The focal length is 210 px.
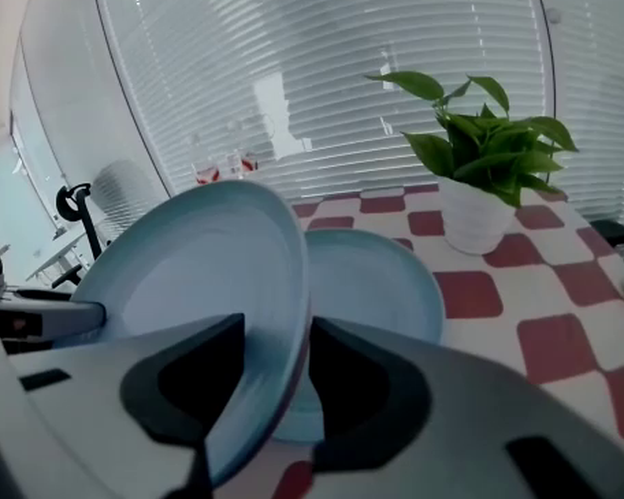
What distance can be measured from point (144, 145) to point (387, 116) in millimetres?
714

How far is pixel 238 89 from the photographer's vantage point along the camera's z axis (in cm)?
36.4

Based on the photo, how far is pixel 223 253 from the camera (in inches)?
5.52

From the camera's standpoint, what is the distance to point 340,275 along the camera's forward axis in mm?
262

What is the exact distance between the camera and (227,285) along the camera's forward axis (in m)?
0.133

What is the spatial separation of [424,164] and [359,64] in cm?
27.4

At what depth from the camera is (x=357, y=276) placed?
9.90 inches

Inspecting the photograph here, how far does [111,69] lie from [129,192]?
1.628ft

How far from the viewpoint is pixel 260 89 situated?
360 mm

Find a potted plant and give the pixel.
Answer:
(482,159)

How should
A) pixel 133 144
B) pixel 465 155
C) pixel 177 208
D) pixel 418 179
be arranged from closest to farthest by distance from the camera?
pixel 177 208 < pixel 465 155 < pixel 418 179 < pixel 133 144

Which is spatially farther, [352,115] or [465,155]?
[352,115]

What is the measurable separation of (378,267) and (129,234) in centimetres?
26.9

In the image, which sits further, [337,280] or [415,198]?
[415,198]

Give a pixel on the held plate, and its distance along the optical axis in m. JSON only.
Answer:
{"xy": [201, 282], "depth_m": 0.137}

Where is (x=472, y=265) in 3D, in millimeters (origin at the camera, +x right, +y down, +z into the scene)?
(194, 25, 225)

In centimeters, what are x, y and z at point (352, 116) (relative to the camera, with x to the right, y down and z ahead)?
(9.0, -26.8, 37.0)

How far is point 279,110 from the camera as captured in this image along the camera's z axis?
0.385m

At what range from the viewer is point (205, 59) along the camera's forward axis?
12.51 inches
